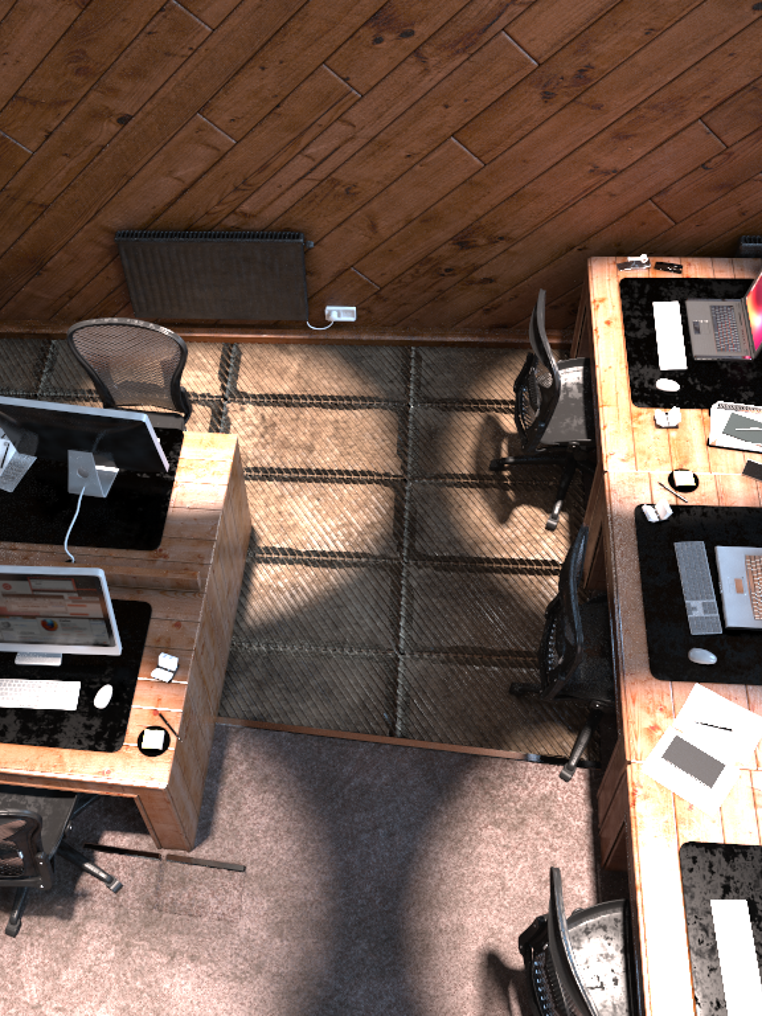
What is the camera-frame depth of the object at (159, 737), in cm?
459.2
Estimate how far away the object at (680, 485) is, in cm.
510.8
